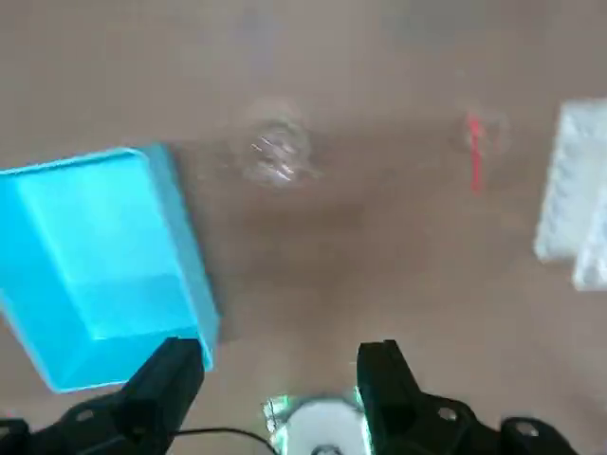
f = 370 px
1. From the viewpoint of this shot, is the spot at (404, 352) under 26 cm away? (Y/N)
N
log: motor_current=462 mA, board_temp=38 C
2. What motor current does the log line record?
The motor current is 462 mA.
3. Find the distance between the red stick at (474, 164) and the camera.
about 51.6 cm
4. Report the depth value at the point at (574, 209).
about 51.8 cm
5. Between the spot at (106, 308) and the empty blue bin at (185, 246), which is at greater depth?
the spot at (106, 308)
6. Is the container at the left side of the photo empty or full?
It looks empty.
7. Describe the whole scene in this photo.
A blurry view looks down on a brownish surface, with a bright blue bin on the left and a white object partly cut off on the right. Between them are a clear, shiny item and a thin red item. Black gripper fingers reach in from the bottom edge, with a white rounded part and a dark cable between them.
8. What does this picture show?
It shows a gripper's view of a brownish surface holding a blue bin, a clear shiny item, a thin red item and a white object at the right edge.
